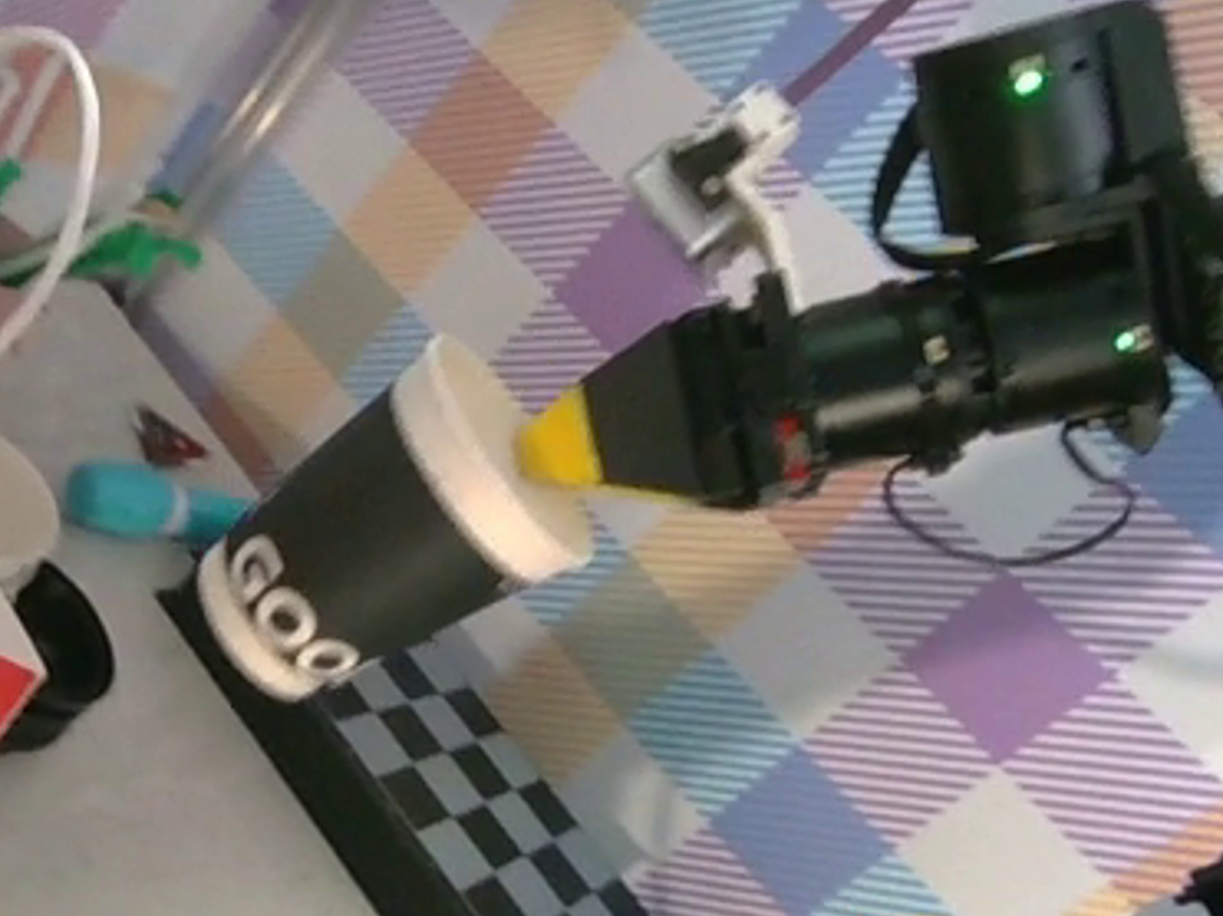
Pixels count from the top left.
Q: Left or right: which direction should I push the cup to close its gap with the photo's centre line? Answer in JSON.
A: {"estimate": "right"}
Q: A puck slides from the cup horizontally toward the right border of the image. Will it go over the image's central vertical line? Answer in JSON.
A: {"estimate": "yes"}
